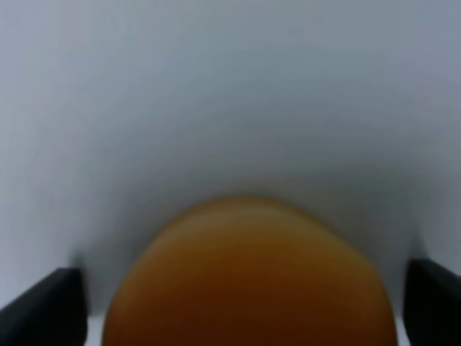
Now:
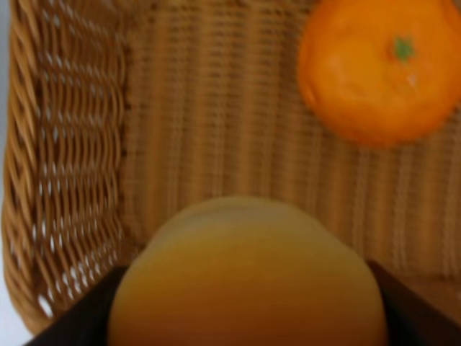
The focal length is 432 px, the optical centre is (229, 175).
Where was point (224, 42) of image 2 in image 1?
out of view
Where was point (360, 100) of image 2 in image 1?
out of view
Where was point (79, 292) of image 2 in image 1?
on the gripper
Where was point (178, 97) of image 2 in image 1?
out of view
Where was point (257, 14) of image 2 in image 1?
out of view
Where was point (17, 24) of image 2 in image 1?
out of view
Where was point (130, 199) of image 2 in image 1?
out of view
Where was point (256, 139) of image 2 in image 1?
out of view
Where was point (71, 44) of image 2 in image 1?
out of view
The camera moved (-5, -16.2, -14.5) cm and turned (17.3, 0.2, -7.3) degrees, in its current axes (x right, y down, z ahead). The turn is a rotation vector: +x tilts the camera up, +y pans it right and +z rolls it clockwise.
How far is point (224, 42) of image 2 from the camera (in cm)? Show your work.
In image 1: out of view, so can't triangulate
Depth by eye ≈ 23.7 cm
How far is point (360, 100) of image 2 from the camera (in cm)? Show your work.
In image 1: out of view, so can't triangulate
Depth by eye ≈ 18.2 cm
